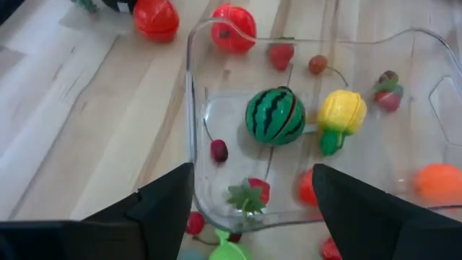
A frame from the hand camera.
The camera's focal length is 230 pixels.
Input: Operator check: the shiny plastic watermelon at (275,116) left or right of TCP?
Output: Right
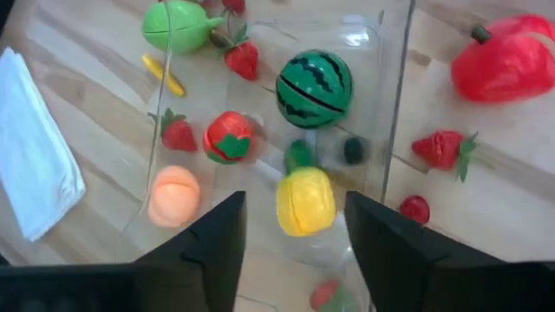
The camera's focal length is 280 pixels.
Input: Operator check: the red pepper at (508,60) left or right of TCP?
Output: Right
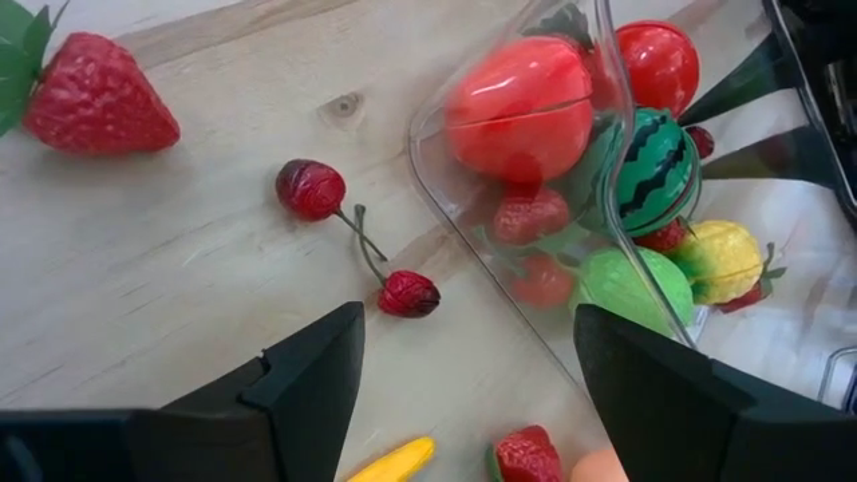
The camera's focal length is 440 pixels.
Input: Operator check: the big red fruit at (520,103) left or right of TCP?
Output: Right
